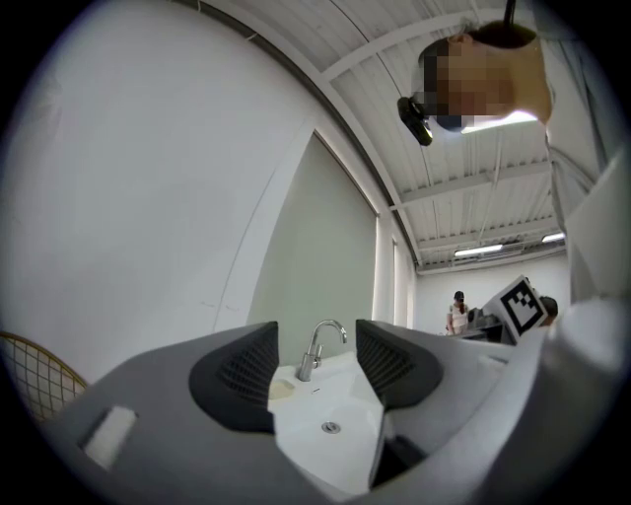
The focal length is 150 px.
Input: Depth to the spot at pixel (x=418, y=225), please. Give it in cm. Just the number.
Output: 278.6
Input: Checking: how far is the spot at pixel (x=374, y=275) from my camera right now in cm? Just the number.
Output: 175.8
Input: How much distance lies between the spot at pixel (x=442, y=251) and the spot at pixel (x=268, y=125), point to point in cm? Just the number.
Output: 471.7
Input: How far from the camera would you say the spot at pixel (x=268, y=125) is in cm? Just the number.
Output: 63.0
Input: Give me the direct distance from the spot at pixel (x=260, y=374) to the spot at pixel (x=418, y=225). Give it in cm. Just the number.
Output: 355.1
